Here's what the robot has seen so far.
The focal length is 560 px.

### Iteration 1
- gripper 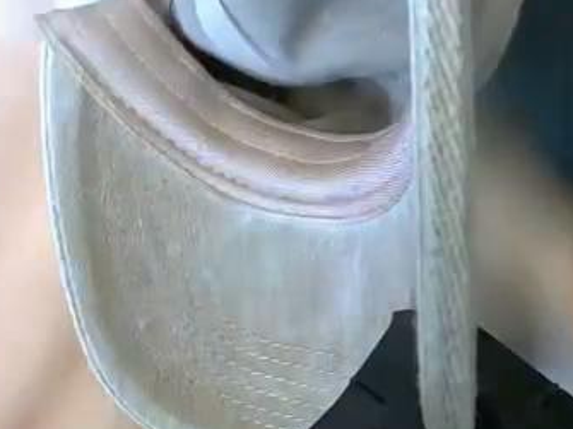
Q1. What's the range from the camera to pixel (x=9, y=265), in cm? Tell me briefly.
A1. From the lens, pixel (x=9, y=265) is about 30.4 cm away.


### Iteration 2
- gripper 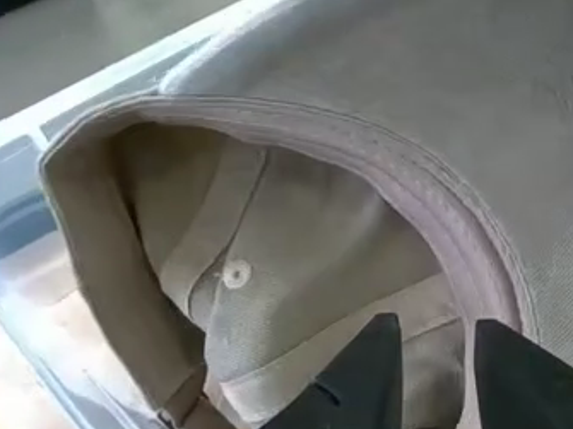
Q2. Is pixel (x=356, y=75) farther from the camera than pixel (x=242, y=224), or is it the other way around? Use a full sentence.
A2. Of pixel (x=356, y=75) and pixel (x=242, y=224), the more remote from the camera is pixel (x=242, y=224).

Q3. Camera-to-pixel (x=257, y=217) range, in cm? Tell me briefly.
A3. The camera sees pixel (x=257, y=217) at a depth of 18.6 cm.

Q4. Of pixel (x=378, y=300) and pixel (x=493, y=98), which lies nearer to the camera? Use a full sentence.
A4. Comparing pixel (x=378, y=300) and pixel (x=493, y=98), the smaller distance from the camera belongs to pixel (x=493, y=98).


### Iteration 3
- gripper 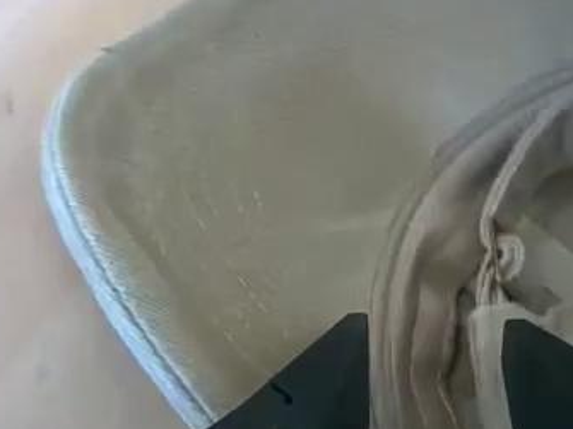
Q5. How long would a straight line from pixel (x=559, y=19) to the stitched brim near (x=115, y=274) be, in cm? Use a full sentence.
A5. The distance separating pixel (x=559, y=19) and the stitched brim near (x=115, y=274) is roughly 15.2 cm.

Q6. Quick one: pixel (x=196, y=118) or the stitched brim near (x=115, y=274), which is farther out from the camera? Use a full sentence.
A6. Of the stitched brim near (x=115, y=274) and pixel (x=196, y=118), the camera is farther from pixel (x=196, y=118).


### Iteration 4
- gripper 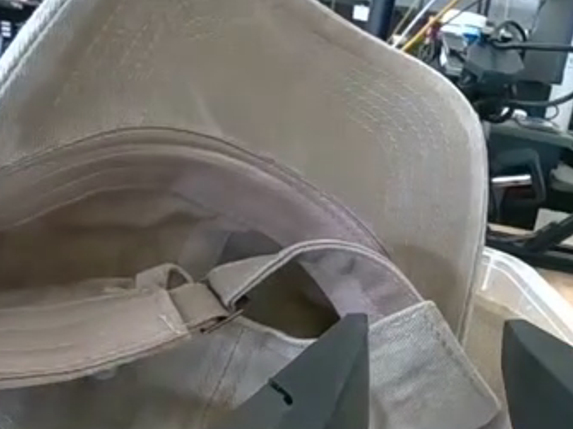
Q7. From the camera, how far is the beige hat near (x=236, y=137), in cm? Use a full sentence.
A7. From the lens, the beige hat near (x=236, y=137) is about 19.5 cm away.

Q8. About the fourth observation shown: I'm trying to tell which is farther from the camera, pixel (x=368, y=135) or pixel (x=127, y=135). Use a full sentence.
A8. Of pixel (x=368, y=135) and pixel (x=127, y=135), the more remote from the camera is pixel (x=368, y=135).


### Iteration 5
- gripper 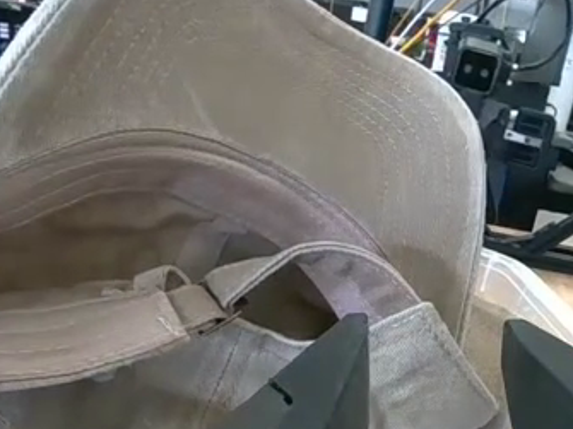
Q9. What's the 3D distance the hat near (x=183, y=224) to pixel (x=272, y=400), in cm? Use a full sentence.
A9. The 3D distance between the hat near (x=183, y=224) and pixel (x=272, y=400) comes to 13.7 cm.

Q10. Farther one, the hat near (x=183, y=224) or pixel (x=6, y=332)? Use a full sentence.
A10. Of the hat near (x=183, y=224) and pixel (x=6, y=332), the one with the larger depth is the hat near (x=183, y=224).

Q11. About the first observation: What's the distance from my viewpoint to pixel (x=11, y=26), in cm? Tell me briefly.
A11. Pixel (x=11, y=26) appears at a camera distance of 32.5 cm.

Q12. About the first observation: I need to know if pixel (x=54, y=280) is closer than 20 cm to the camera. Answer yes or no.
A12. No

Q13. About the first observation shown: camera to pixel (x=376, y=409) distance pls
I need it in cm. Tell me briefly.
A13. Pixel (x=376, y=409) is at a depth of 6.7 cm.

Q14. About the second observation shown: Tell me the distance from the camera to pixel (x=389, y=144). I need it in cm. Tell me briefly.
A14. Pixel (x=389, y=144) lies at roughly 15.0 cm from the camera.

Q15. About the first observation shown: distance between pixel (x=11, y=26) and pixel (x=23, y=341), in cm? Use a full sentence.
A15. In the real scene, pixel (x=11, y=26) and pixel (x=23, y=341) are separated by 16.3 cm, point to point.

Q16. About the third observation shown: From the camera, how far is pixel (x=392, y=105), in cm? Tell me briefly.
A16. Looking through the camera, pixel (x=392, y=105) is about 15.5 cm away.

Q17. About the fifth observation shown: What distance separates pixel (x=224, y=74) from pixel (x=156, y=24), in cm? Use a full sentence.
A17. Taking depth into account, pixel (x=224, y=74) and pixel (x=156, y=24) are 2.8 cm apart.

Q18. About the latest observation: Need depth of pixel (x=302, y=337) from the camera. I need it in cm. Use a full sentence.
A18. Seen from the camera, pixel (x=302, y=337) lies at a depth of 21.4 cm.

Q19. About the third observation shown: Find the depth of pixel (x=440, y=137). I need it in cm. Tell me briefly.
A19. The picture puts pixel (x=440, y=137) at a depth of 15.2 cm.

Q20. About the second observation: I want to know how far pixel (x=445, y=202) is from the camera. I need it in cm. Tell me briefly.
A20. The camera depth at pixel (x=445, y=202) is 14.8 cm.

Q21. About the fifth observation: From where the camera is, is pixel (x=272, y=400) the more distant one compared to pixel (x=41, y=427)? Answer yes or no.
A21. No

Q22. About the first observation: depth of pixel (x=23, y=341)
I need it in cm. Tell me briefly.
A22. The camera sees pixel (x=23, y=341) at a depth of 29.8 cm.

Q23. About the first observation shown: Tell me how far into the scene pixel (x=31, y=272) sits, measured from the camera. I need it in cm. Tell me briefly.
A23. In camera coordinates, pixel (x=31, y=272) has a depth of 30.3 cm.

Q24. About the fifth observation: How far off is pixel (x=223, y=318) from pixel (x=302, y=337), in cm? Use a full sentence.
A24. The real-world distance between pixel (x=302, y=337) and pixel (x=223, y=318) is approximately 3.9 cm.

